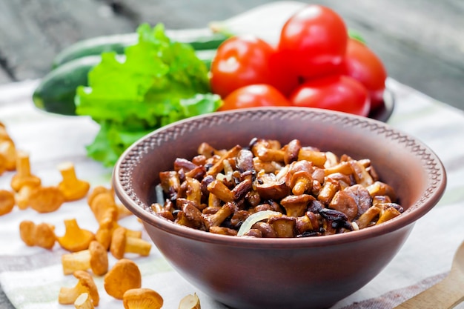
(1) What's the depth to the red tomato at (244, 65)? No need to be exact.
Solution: Around 70 cm.
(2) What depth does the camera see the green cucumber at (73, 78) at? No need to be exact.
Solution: Around 74 cm.
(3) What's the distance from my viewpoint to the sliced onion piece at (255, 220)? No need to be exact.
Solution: Around 47 cm.
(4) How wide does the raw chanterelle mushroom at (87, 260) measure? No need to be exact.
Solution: Around 2 cm.
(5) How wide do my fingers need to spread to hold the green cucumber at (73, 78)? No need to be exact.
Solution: Around 4 cm.
